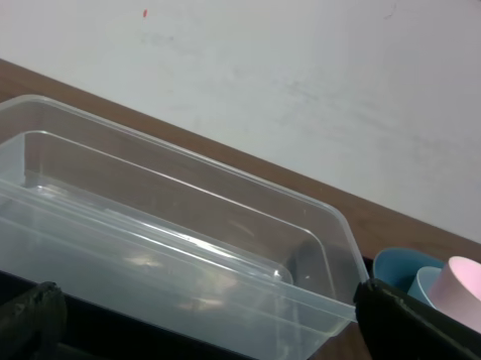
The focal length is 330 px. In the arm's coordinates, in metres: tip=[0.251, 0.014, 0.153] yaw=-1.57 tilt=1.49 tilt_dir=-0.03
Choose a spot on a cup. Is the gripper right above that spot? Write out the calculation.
Cup: at (471, 293)
Going straight down, the gripper lands: below the image
Offset right in the image ≈ 0.286 m
Offset up in the image ≈ 0.139 m
Image right, in the arm's axes = (cos(yaw), sin(yaw)) = (cos(-1.57), sin(-1.57)) = (0.001, -1.000)
Image up, in the arm's axes = (-sin(yaw), cos(yaw)) = (1.000, 0.001)
Move = offset right * image right + offset up * image up = 0.286 * (0.001, -1.000) + 0.139 * (1.000, 0.001) = (0.139, -0.286) m
Target = tip + move = (0.251, 0.014) + (0.139, -0.286) = (0.390, -0.272) m
Length of the move = sqrt(0.139^2 + (-0.286)^2) = 0.318 m
Lined up (within 0.02 m)? 0.318 >= 0.02, so no
